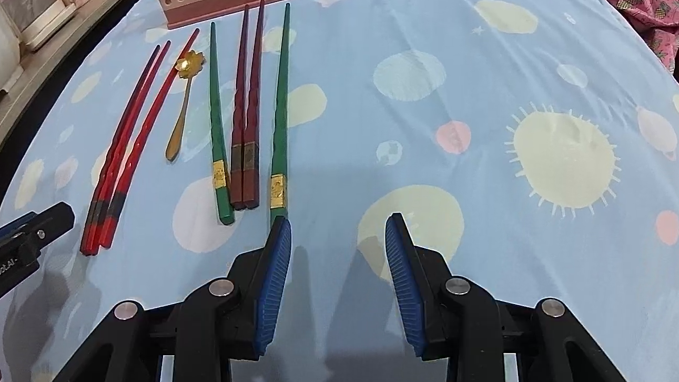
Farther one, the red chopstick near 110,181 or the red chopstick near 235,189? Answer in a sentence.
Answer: Of the red chopstick near 110,181 and the red chopstick near 235,189, the more distant from the viewpoint is the red chopstick near 110,181.
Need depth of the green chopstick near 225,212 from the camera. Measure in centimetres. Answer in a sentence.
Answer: From the viewpoint of this photo, the green chopstick near 225,212 is 15.8 centimetres away.
